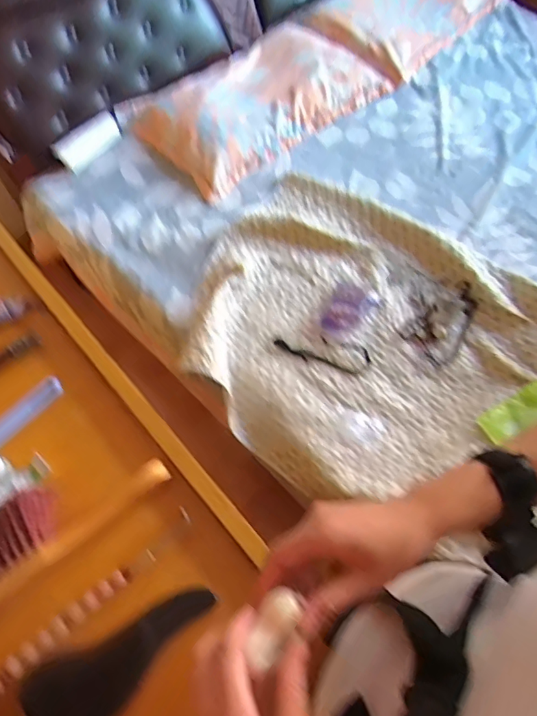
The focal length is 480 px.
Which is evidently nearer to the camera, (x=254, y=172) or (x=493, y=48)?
(x=254, y=172)

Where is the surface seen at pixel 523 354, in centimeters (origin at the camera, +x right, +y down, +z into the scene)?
(55.0, -0.8, 103.4)

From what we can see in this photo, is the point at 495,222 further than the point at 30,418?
Yes

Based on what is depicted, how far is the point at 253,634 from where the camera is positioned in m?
0.339

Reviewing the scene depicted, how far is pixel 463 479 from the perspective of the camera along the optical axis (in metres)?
0.393

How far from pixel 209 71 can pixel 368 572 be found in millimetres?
1389

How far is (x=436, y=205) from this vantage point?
4.072 feet

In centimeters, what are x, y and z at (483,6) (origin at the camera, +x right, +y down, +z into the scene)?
(63.7, -104.0, 142.0)

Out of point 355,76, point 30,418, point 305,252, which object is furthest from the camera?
point 355,76

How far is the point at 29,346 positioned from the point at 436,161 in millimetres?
1164

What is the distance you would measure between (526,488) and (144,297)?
0.956m

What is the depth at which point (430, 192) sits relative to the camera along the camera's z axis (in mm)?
1271

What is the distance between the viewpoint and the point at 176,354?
3.989 feet

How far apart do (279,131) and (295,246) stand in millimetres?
353

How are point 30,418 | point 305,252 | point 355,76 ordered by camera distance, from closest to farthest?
point 30,418, point 305,252, point 355,76

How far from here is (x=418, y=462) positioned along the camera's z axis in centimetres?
93.4

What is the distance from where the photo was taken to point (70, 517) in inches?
19.83

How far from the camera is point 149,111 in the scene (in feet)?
4.315

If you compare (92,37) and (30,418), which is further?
(92,37)

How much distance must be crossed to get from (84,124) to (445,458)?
1.239 meters

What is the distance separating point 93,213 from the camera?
1.234 m

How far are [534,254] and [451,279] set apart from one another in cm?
24.3

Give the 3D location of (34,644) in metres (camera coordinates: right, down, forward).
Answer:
(-0.212, 0.260, 0.435)
